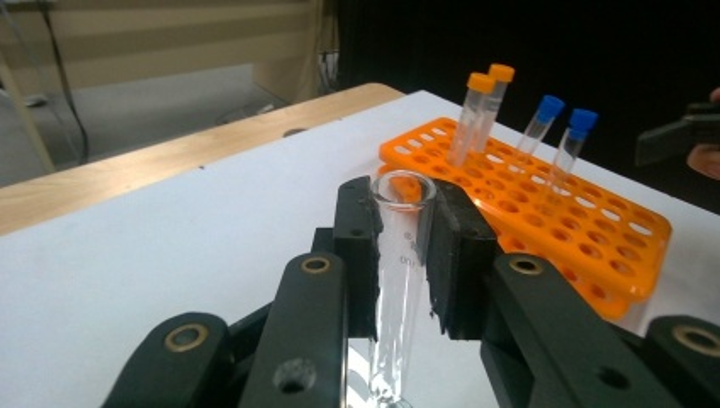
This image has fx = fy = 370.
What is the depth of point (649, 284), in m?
0.254
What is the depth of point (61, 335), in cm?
22.7
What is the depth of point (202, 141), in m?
0.458
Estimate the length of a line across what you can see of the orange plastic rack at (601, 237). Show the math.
Real span ≈ 24.7 cm
Edges: (423, 126), (655, 281)
Span in the image = √((655 − 423)² + (281 − 126)²) = 279 px
